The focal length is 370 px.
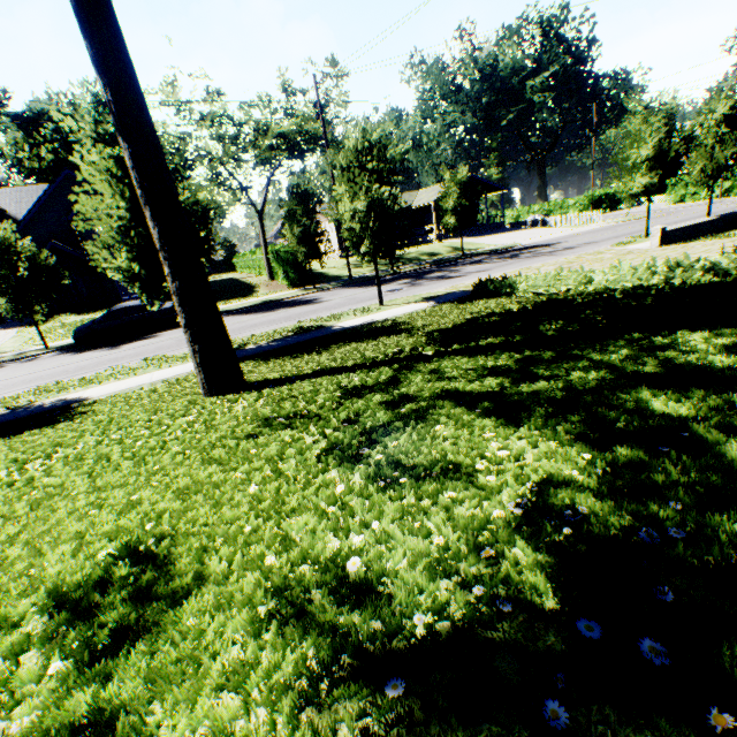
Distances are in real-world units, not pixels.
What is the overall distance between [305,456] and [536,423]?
205cm

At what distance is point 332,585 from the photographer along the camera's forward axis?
1902 mm

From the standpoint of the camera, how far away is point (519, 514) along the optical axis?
7.17 feet

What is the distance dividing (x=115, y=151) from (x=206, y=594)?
1124 cm

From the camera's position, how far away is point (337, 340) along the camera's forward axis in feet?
35.6

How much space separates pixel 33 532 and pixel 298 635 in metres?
2.96

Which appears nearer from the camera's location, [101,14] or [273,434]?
[273,434]

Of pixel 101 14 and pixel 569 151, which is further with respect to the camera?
pixel 569 151

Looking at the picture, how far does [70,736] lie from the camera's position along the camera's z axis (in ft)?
4.92

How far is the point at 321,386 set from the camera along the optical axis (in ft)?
18.8

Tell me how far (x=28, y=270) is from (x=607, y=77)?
89.7 m

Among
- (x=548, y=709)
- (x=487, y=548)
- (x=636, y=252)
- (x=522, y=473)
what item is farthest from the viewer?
(x=636, y=252)

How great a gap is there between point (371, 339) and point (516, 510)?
298 inches

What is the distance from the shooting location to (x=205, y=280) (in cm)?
674

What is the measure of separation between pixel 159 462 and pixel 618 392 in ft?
15.4

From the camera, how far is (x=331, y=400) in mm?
5012

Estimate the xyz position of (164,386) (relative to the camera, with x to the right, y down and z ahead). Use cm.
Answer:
(-519, 45, 935)

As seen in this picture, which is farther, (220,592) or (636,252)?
(636,252)

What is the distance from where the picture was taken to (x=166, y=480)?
3574mm

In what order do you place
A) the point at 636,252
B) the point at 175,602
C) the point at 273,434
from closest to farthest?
the point at 175,602 → the point at 273,434 → the point at 636,252

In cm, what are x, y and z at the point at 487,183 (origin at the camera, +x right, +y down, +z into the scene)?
(1395, -2163, 4312)

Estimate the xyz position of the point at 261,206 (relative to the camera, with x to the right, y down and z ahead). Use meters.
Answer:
(-8.55, -12.99, 29.59)

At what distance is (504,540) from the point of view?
1.97 m
